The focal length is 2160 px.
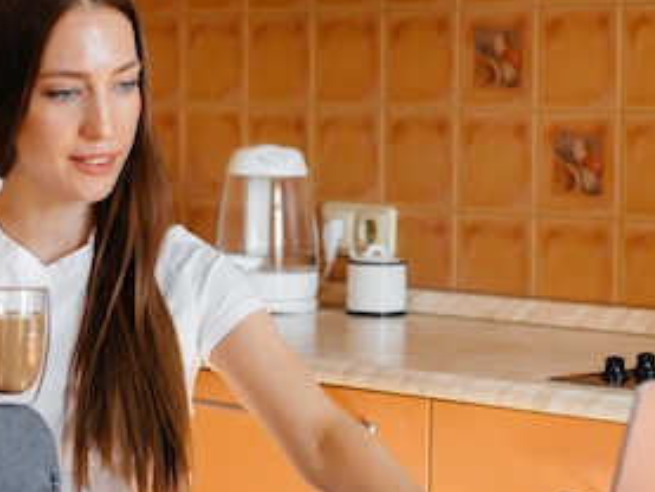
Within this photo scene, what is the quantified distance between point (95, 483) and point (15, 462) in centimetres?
39

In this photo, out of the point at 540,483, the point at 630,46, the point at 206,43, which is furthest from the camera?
the point at 206,43

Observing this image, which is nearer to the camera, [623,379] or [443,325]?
[623,379]

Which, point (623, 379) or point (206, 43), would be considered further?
point (206, 43)

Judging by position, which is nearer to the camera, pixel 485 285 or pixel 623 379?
pixel 623 379

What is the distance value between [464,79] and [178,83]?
2.29 feet

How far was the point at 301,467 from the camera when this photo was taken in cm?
217

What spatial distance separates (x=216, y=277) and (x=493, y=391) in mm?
707

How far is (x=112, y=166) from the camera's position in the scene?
7.19 ft

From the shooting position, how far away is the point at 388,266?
3657 millimetres

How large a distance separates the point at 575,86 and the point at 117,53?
1.48 meters

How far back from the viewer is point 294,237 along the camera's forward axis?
384 cm

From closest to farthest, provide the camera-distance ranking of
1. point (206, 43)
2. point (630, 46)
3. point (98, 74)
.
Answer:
point (98, 74)
point (630, 46)
point (206, 43)

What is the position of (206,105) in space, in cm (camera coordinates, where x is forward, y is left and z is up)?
(412, 23, 27)

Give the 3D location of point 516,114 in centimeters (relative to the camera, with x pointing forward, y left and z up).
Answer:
(363, -32, 22)

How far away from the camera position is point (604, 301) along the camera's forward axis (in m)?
3.53

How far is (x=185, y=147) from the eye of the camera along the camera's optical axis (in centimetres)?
417

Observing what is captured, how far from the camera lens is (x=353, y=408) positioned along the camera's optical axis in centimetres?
310

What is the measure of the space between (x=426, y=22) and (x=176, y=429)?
170 cm

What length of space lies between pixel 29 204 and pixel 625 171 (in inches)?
57.3

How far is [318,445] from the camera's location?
215 cm

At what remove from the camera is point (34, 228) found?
7.47 ft

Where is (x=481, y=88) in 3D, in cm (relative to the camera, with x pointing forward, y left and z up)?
(368, -26, 27)
